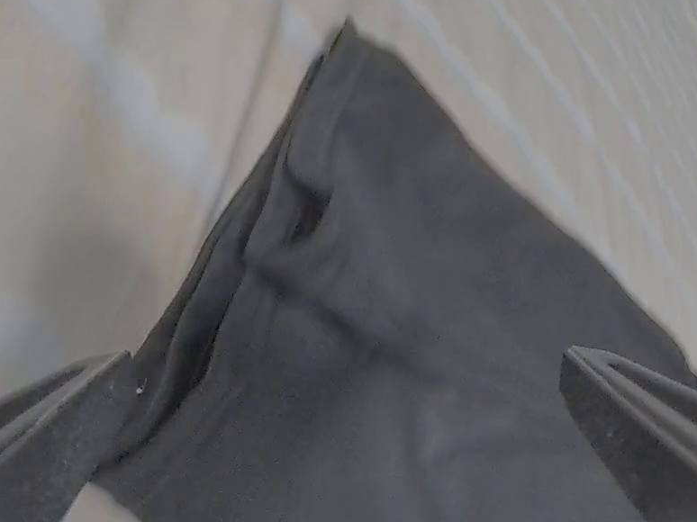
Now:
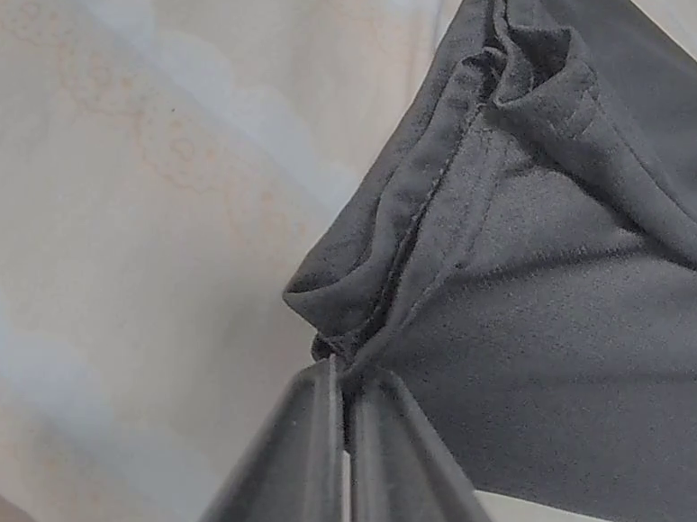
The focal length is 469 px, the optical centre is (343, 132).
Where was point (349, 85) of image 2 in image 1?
[105, 280]
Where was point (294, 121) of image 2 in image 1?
[42, 323]
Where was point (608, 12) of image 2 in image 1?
[430, 161]
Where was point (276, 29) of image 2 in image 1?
[34, 215]
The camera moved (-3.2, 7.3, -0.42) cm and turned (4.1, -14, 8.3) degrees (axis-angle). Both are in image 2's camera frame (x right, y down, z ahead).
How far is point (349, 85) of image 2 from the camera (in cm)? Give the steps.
Match in image 1: (105, 280)
Lens distortion: too large to triangulate
Estimated depth: about 13.7 cm
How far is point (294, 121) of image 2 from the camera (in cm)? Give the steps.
Match in image 1: (42, 323)
Lens distortion: too large to triangulate
Estimated depth: about 12.5 cm
